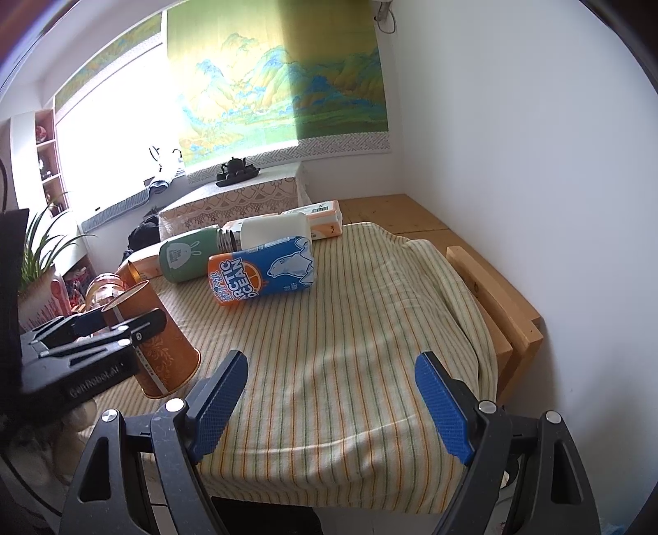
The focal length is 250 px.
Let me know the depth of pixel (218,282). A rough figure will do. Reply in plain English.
Pixel (218,282) sits about 272 mm away.
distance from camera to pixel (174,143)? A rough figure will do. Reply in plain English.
Estimated at 1504 mm.
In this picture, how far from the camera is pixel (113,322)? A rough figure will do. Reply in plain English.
139 mm or so.
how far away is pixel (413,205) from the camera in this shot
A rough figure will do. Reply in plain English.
1521 mm from the camera.
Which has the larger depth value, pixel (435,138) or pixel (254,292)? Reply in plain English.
That would be pixel (435,138).
